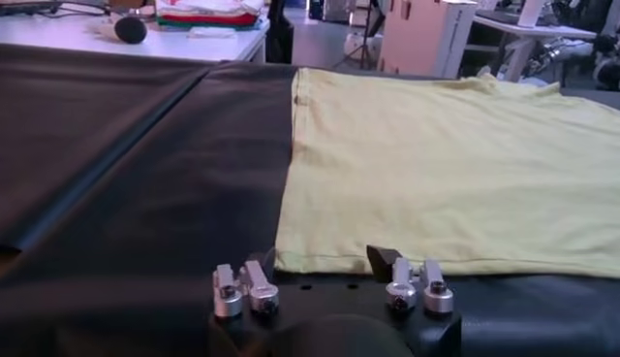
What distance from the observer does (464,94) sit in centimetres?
57.1

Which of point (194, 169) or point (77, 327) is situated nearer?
point (77, 327)

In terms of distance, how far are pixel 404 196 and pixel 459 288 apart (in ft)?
0.354

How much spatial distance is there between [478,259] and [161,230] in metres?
0.252

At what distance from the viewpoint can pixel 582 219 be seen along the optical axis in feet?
0.987

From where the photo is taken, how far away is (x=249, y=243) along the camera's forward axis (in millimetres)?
250

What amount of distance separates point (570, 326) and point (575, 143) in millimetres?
334

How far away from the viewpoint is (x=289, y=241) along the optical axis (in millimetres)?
253

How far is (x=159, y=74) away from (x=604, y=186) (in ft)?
2.154

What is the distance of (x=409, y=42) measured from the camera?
1440 mm

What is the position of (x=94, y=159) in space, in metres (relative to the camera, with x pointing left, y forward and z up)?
(0.227, 0.331, 0.021)

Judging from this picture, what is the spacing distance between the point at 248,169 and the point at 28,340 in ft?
0.686

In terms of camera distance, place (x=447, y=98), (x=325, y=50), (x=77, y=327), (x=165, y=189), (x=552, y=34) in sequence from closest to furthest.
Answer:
1. (x=77, y=327)
2. (x=165, y=189)
3. (x=447, y=98)
4. (x=552, y=34)
5. (x=325, y=50)

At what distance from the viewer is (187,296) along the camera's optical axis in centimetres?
20.6

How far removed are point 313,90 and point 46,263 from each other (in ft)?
1.379

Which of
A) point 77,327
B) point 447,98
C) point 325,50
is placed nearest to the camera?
point 77,327

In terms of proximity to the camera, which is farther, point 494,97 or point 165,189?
point 494,97

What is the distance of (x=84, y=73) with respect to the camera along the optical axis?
536 millimetres

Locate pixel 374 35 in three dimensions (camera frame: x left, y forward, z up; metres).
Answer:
(-0.761, 3.774, 1.713)

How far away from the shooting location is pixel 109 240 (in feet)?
0.787

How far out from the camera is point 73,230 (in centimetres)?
24.5

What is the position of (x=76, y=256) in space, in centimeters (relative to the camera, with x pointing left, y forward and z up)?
(16.7, 22.5, -5.5)

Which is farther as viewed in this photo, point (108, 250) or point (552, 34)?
point (552, 34)
